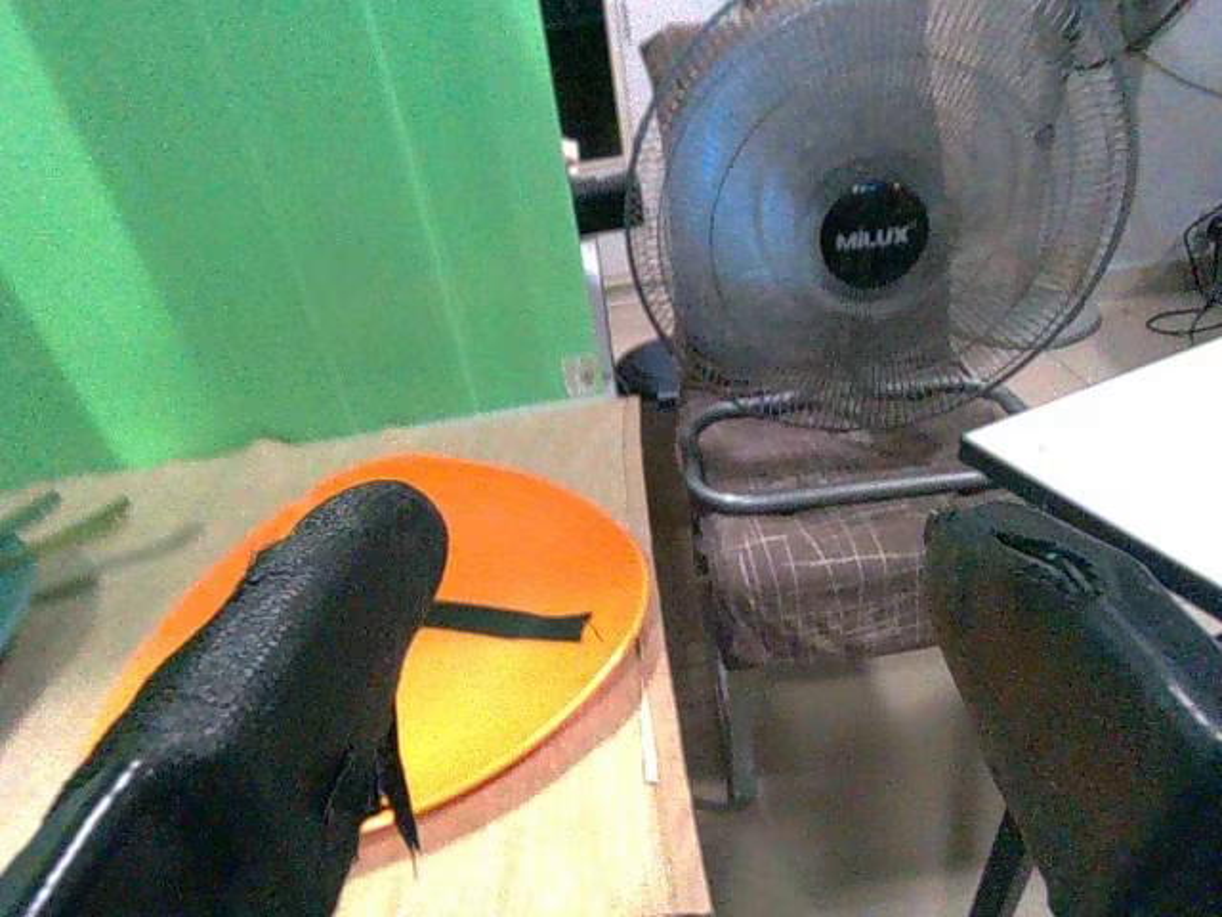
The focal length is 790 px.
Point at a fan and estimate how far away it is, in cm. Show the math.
Pixel: (881, 191)
Opposite edges: (629, 214), (1125, 214)
Apparent size = 1125 − 629 = 496 px
Physical size ≈ 43.9 cm
Depth = focal length × physical size / apparent size = 790 × 43.9 / 496 = 69.9 cm
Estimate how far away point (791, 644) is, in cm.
78.9
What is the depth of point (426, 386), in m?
0.503
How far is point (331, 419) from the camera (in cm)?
51.1
